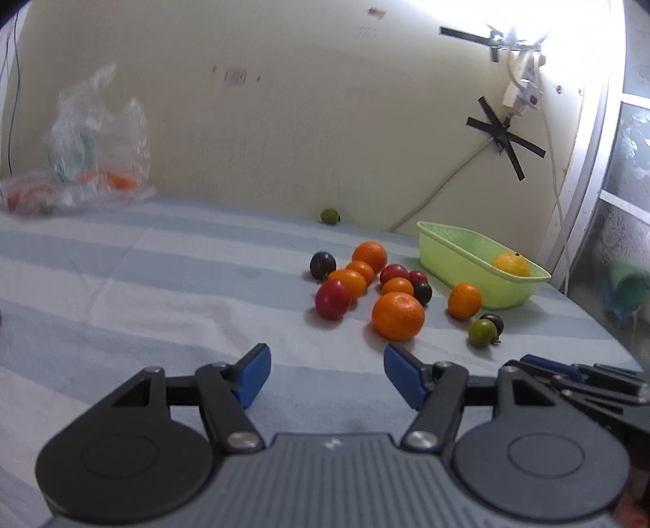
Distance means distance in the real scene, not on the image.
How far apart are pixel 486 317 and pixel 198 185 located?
0.46 meters

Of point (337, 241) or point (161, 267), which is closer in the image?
point (161, 267)

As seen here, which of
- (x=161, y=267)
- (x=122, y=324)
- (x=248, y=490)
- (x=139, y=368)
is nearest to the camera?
(x=248, y=490)

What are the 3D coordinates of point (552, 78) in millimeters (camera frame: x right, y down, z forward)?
(498, -455, 429)

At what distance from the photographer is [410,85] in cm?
42.8

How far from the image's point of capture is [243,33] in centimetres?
34.6

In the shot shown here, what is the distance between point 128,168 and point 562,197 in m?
0.91

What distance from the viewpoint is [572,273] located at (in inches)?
22.96

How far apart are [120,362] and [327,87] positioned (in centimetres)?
46.4

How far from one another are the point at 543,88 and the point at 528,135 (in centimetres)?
13.1

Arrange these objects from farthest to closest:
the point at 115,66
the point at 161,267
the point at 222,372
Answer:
the point at 115,66
the point at 161,267
the point at 222,372

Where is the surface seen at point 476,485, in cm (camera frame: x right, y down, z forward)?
(2.6, 3.8, 4.1)

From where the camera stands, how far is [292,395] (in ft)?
0.53

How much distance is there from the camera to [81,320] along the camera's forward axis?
0.511 ft

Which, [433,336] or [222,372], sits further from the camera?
[433,336]

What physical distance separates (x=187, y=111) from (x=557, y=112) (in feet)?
2.51

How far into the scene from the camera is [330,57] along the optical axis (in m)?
0.39

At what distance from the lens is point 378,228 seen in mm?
551

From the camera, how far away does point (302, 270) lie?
303 mm

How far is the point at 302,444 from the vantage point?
0.186 ft

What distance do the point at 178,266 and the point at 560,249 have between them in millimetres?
798

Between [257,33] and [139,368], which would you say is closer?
[139,368]

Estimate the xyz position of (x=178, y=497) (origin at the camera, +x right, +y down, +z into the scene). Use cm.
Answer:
(-2.7, 3.9, 3.8)
